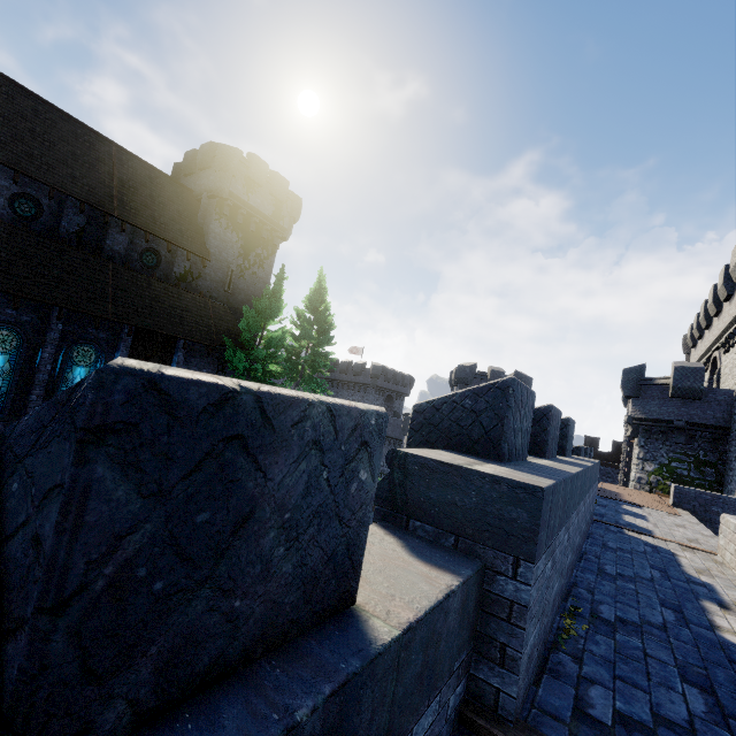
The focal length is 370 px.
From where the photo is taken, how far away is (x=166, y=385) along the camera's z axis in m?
0.98

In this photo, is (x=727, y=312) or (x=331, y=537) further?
(x=727, y=312)

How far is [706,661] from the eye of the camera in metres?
3.99

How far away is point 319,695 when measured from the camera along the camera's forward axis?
1246 millimetres

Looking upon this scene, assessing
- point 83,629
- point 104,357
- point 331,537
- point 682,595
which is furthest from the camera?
point 104,357

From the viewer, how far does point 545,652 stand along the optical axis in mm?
3598

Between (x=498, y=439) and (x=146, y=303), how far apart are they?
22189mm

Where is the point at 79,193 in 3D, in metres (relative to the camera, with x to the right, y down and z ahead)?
(-15.44, -9.34, 19.72)

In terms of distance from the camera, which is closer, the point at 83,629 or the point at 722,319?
the point at 83,629

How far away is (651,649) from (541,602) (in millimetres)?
2225

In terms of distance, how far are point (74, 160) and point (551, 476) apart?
91.0ft

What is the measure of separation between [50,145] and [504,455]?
89.6ft

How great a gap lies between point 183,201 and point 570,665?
102 ft

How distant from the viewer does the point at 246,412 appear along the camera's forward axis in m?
1.20

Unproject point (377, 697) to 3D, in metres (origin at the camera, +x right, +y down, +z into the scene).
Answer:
(0.04, 1.38, 1.54)

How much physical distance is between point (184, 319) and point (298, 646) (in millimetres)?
24012

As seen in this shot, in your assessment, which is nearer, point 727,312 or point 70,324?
point 70,324

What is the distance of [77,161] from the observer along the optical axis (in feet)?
67.5

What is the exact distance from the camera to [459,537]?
2.91 m

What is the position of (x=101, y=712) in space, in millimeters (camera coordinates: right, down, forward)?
(-674, 872, 932)

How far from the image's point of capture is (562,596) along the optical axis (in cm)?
478

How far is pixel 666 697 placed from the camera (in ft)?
10.7

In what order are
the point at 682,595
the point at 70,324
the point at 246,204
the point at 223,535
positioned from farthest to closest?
1. the point at 246,204
2. the point at 70,324
3. the point at 682,595
4. the point at 223,535
